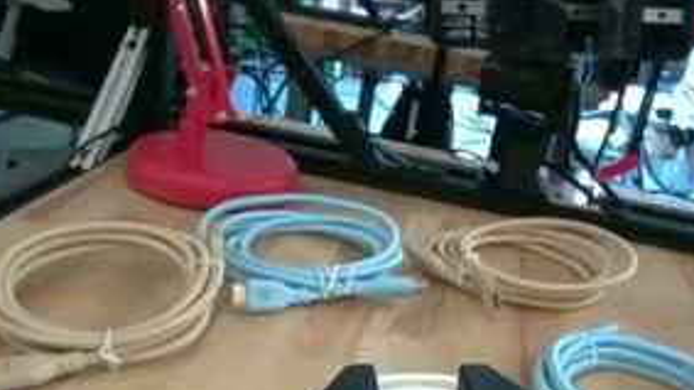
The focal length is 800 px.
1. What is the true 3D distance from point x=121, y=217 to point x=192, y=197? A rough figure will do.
6 centimetres
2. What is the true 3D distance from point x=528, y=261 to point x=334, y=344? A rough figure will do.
24 centimetres
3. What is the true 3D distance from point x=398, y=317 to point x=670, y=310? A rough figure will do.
23 centimetres
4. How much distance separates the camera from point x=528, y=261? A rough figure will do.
65 centimetres
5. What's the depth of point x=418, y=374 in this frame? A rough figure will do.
45 centimetres
